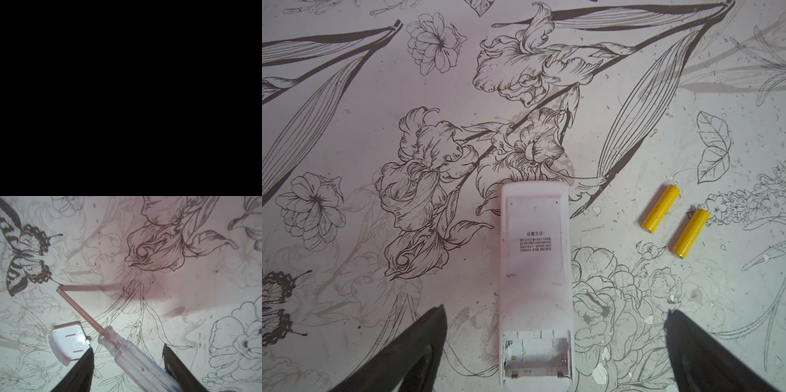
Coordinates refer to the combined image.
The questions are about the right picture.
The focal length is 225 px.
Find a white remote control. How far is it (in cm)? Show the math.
Position in the image: (535, 263)
Opposite edges: (498, 289), (571, 289)
Size in the image = 571 - 498 = 73 px
True size ~ 5.5 cm
Distance = focal length * true size / size in the image = 225 * 5.5 / 73 = 17.0 cm
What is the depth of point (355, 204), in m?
0.20
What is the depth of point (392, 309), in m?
0.18
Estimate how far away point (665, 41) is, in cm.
22.6
